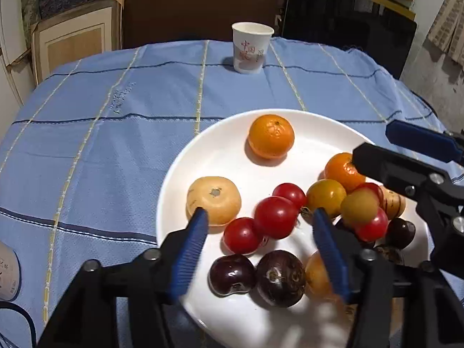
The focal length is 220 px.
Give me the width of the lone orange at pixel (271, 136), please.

1.9 inches

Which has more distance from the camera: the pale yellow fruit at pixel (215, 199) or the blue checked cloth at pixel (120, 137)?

the blue checked cloth

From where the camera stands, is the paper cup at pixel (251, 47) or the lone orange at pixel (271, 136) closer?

the lone orange

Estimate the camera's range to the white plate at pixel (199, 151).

7.8 inches

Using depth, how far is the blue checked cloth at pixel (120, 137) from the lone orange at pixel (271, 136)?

7.3 inches

